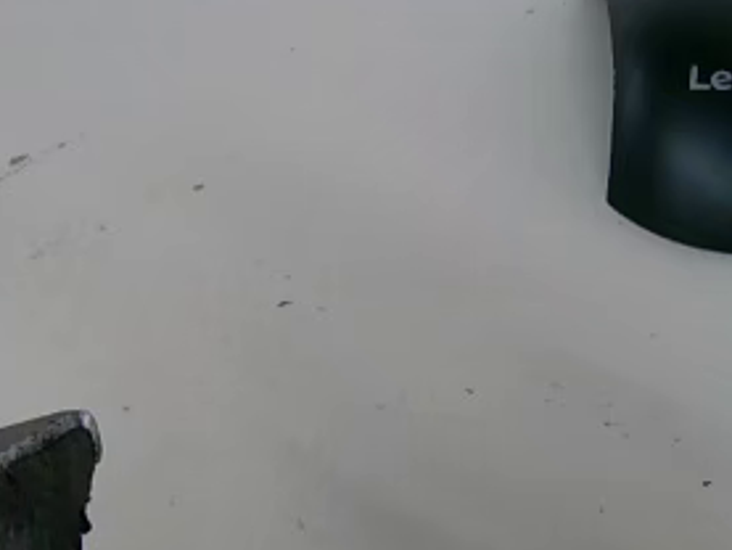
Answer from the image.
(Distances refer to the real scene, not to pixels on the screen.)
Let me check the distance from the spot at (688, 70) to the spot at (329, 461). Answer in a sentence.
Answer:
That's roughly 10.8 centimetres.
Which one's further back, the spot at (329, 461) or the spot at (688, 70)? Answer in a sentence.
Answer:
It would be the spot at (688, 70).
How far is the spot at (48, 445) from me, looking through this camera? Answer in a sentence.
Answer:
It's roughly 8.6 centimetres from the lens.
Quick one: the spot at (72, 144) or the spot at (471, 379), which is farther out from the camera? Answer in a sentence.
Answer:
The spot at (72, 144) sits farther back.
Measure the spot at (72, 144) to the spot at (471, 379), straight line. Tell me briefly.
Answer:
Around 10.2 centimetres, point to point.
